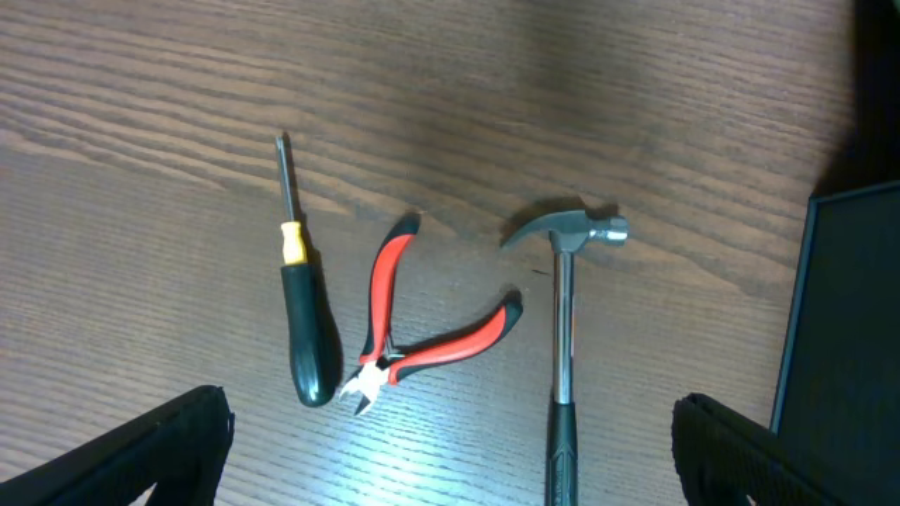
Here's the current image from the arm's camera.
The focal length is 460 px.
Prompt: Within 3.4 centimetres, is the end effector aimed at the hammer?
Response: no

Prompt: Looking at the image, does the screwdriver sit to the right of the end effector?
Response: no

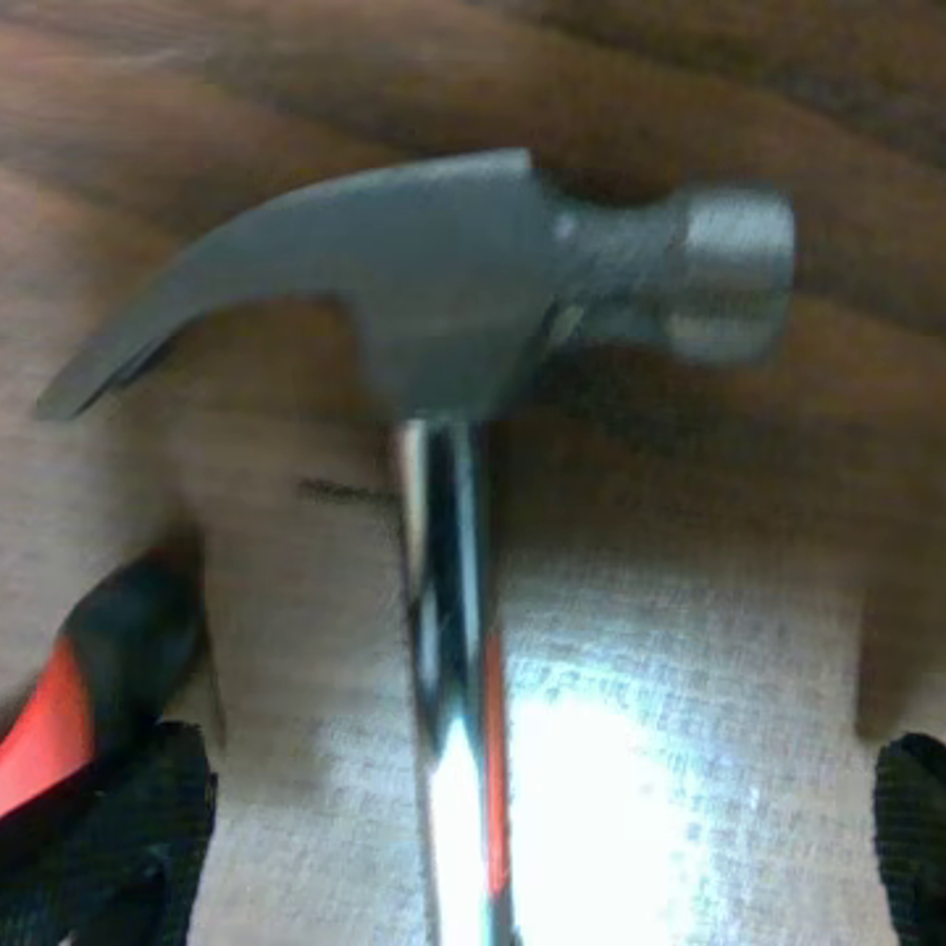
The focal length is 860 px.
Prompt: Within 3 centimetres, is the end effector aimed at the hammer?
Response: no

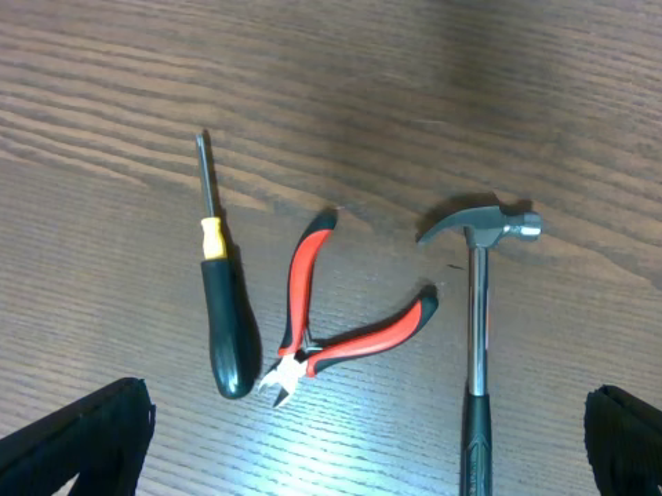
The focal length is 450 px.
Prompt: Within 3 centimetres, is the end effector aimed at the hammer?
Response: no

